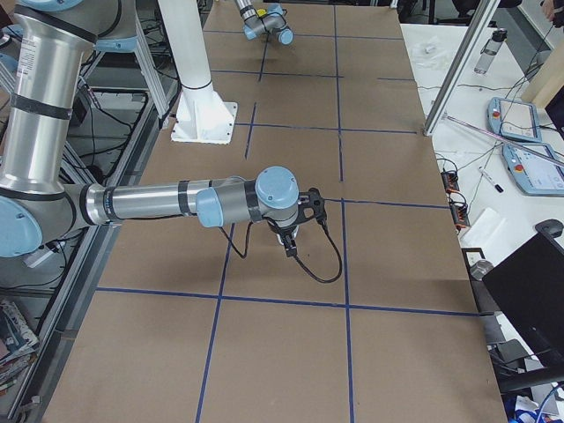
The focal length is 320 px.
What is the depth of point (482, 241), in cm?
124.2
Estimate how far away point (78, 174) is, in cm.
182.3
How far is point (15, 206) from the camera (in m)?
0.548
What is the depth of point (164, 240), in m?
1.143
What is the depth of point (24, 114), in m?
0.544
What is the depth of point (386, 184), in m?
1.286
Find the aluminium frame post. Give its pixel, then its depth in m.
(484, 15), 1.017 m
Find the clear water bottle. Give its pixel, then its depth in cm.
(492, 47), 181.1 cm
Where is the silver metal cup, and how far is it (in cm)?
(480, 268), 109.9 cm
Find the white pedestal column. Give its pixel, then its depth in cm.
(201, 115), 137.0 cm
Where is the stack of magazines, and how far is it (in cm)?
(18, 342), 152.0 cm
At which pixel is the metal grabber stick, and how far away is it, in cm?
(470, 126), 163.1 cm
